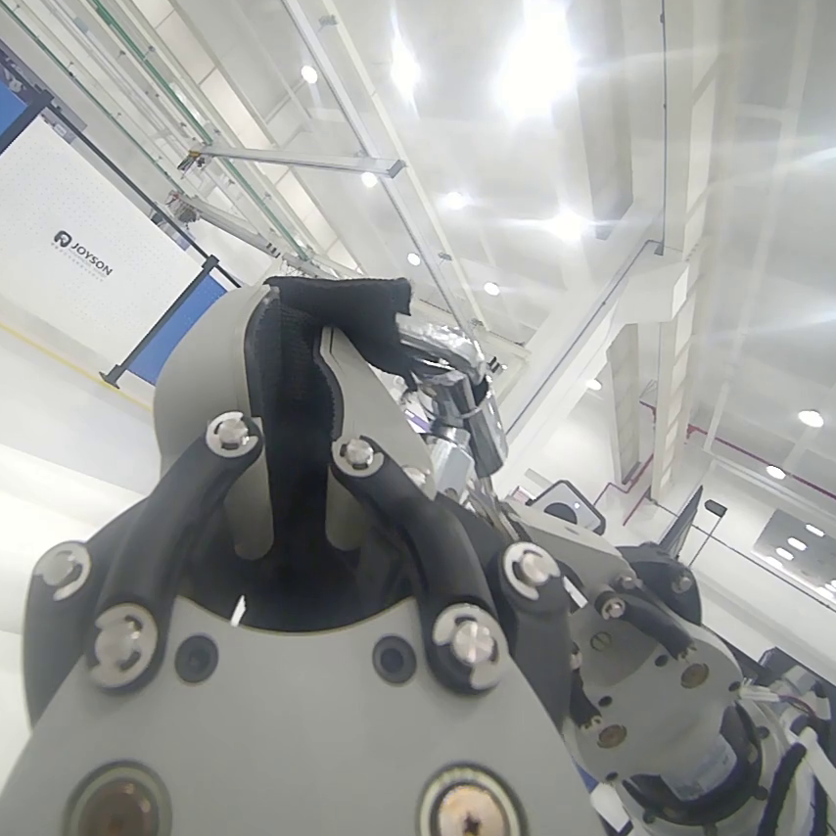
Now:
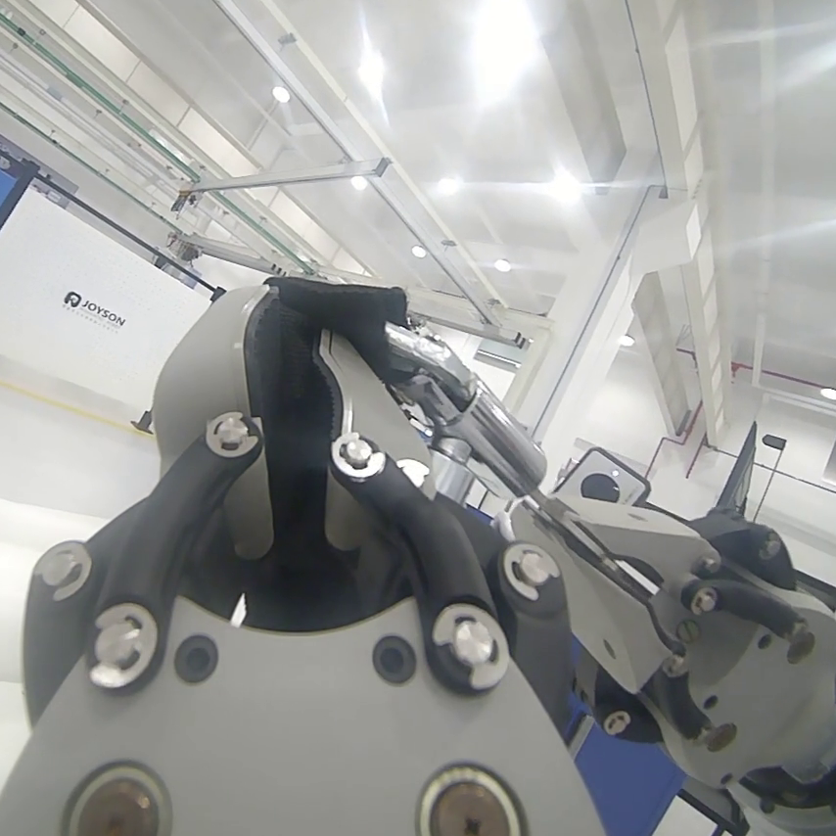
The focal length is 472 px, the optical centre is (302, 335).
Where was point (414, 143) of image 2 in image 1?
[430, 151]
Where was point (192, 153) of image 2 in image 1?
[209, 115]
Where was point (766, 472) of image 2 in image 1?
[701, 535]
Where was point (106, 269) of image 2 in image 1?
[102, 215]
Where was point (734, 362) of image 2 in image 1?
[691, 424]
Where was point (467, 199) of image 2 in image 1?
[471, 216]
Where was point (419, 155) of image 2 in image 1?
[433, 164]
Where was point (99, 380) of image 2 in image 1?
[74, 325]
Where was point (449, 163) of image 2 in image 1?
[460, 178]
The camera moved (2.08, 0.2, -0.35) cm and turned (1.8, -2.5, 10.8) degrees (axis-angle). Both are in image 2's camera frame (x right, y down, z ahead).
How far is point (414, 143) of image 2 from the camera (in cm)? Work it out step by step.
Same point in image 1: (430, 151)
Lens distortion: small
Without the rotation = (430, 151) rotated by (-1.8, 2.5, -10.8) degrees = (415, 143)
Parallax in x = 415 - 414 = 1 px, too small to triangulate
Depth by eye ≈ 505.4 cm
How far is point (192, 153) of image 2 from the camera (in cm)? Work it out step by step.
Same point in image 1: (209, 115)
Lens distortion: small
Without the rotation = (209, 115) rotated by (-1.8, 2.5, -10.8) degrees = (194, 153)
Parallax in x = 194 - 192 = 2 px, too small to triangulate
Depth by eye ≈ 693.8 cm
